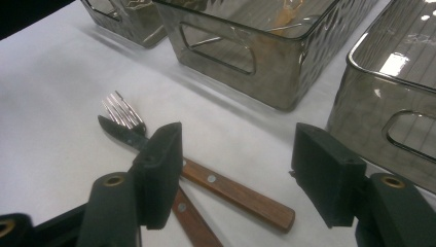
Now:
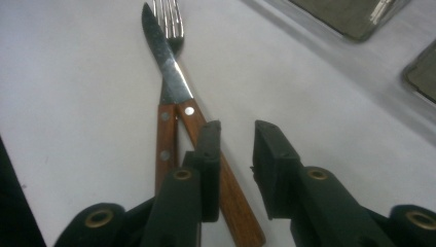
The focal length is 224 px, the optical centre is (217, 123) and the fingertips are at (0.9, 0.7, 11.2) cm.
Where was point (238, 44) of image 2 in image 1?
[191, 126]
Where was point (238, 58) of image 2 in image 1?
[192, 137]
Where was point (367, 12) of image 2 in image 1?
[290, 89]
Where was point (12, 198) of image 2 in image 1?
out of view
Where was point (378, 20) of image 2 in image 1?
[297, 93]
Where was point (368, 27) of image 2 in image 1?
[292, 99]
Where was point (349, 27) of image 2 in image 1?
[278, 101]
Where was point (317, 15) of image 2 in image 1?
[252, 95]
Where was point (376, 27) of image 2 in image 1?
[297, 98]
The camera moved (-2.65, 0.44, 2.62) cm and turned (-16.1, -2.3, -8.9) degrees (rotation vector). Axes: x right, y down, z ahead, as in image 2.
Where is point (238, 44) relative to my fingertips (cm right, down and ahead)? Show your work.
Same point in image 1: (191, 126)
Lens distortion: small
With the camera's turn undone = (191, 126) rotated by (16.1, 2.3, 8.9) degrees = (204, 58)
Parallax in x = 204 - 238 = -34 px
Pixels from centre = 204 - 217 = -13 px
Depth = (focal length * move right - pixels from centre * move ahead) / parallax = (224 * (-2.65) - (-13) * 2.62) / (-34) = (-593.6 - (-34.06)) / (-34) = -559.54 / (-34) = 16.5 cm
Right of the camera = (x - centre x) * depth / focal length = (238 - 217) * 16.5 / 224 = 1.5 cm
Down from the camera = (y - centre y) * depth / focal length = (44 - 123) * 16.5 / 224 = -5.8 cm
From the fingertips = (right, down, depth) - fingertips = (1.5, -5.8, 16.5) - (0.9, 0.7, 11.2) = (0.6, -6.5, 5.3) cm
Is that point where the fingertips would close? no
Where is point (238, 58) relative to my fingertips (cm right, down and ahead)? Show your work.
Same point in image 1: (192, 137)
Lens distortion: small
With the camera's turn undone = (192, 137) rotated by (16.1, 2.3, 8.9) degrees = (204, 70)
Parallax in x = 204 - 238 = -34 px
Pixels from centre = 204 - 217 = -13 px
Depth = (focal length * move right - pixels from centre * move ahead) / parallax = (224 * (-2.65) - (-13) * 2.62) / (-34) = (-593.6 - (-34.06)) / (-34) = -559.54 / (-34) = 16.5 cm
Right of the camera = (x - centre x) * depth / focal length = (238 - 217) * 16.5 / 224 = 1.5 cm
Down from the camera = (y - centre y) * depth / focal length = (58 - 123) * 16.5 / 224 = -4.8 cm
From the fingertips = (right, down, depth) - fingertips = (1.5, -4.8, 16.5) - (0.9, 0.7, 11.2) = (0.6, -5.5, 5.3) cm
Is that point where the fingertips would close? no
